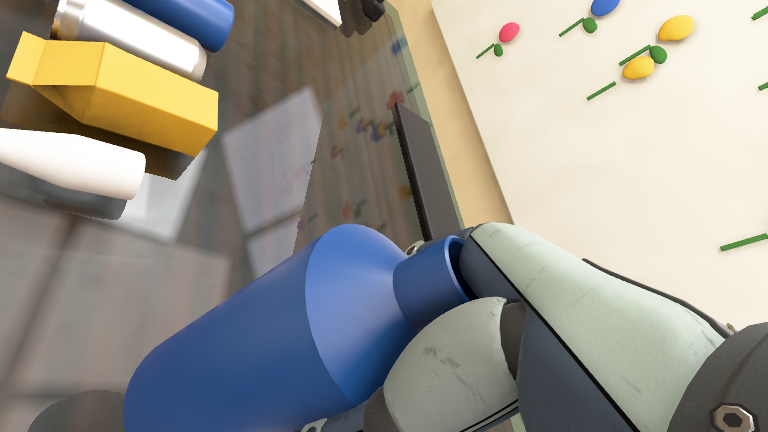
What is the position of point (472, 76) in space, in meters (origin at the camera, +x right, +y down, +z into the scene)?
(0.474, -0.747, 1.907)

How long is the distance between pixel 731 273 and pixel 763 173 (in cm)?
31.9

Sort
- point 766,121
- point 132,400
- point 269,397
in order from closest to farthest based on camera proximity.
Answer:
point 269,397 → point 132,400 → point 766,121

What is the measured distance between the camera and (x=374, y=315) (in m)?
0.104

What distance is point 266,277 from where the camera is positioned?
0.422ft

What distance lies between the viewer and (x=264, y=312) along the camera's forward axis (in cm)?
11.3

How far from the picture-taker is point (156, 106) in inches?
12.84

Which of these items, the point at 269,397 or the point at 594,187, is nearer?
the point at 269,397

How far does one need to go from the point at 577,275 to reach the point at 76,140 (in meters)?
0.353

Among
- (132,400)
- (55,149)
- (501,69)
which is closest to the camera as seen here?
(132,400)

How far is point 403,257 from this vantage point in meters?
0.126

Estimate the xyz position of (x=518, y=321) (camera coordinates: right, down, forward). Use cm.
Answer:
(2.8, 2.2, 7.5)

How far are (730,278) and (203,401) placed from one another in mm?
1479

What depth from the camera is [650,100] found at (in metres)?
1.324

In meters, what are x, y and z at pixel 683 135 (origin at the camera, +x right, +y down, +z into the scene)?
(1.039, -0.279, 1.235)

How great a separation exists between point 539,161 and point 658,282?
2.090 ft

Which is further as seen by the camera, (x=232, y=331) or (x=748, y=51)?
(x=748, y=51)

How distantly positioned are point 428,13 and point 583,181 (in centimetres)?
156.4

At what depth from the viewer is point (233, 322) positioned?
0.125 metres

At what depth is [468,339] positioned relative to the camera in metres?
0.076

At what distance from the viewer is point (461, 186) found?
187.2 cm

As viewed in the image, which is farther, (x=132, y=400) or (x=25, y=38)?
(x=25, y=38)

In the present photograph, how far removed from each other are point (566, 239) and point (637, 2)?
3.247 feet
